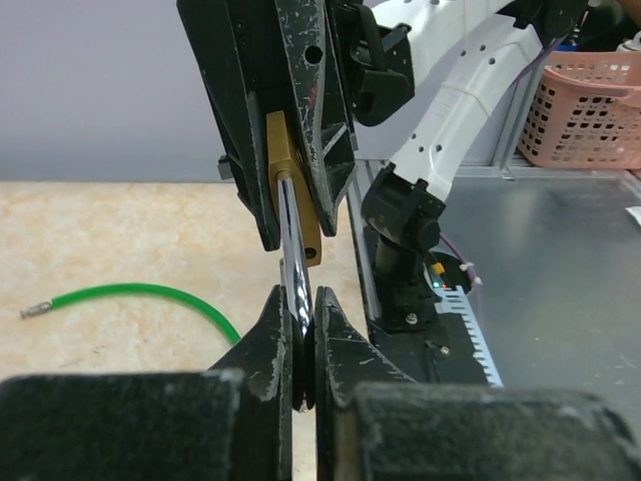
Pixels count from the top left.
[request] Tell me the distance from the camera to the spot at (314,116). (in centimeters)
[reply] approximately 17.8cm
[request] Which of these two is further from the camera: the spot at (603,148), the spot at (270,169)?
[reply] the spot at (603,148)
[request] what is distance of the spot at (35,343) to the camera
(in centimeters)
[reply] approximately 47.8cm
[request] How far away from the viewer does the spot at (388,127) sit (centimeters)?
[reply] approximately 78.6cm
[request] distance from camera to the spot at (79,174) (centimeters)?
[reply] approximately 80.5cm
